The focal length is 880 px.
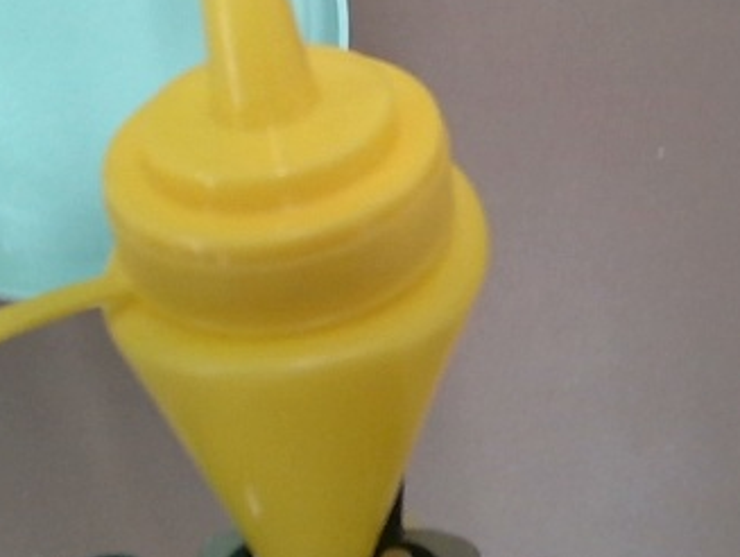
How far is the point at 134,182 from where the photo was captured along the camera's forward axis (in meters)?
0.18

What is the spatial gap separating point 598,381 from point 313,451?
0.25m

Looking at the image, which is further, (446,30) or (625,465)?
(625,465)

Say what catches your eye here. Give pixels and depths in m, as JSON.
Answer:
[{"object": "yellow squeeze bottle", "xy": [288, 311], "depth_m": 0.153}]

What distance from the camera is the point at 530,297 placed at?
35.3 centimetres

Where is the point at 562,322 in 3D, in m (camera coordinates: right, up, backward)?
(0.079, -0.018, -0.358)

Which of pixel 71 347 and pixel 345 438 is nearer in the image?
pixel 345 438

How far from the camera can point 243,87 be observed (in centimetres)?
19.5

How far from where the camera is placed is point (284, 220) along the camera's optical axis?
0.510 ft

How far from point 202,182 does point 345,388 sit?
0.05m

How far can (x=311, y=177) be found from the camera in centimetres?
17.4

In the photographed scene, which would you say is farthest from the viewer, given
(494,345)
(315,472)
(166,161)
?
(494,345)

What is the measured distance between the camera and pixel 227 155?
17.9 cm

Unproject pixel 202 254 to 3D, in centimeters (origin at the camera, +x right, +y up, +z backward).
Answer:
(-2.8, 0.4, -14.8)

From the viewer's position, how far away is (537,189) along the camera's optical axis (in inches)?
13.04

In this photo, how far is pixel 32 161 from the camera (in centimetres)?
32.2

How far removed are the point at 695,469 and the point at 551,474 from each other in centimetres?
6.5

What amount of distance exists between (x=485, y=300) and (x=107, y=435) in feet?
0.56
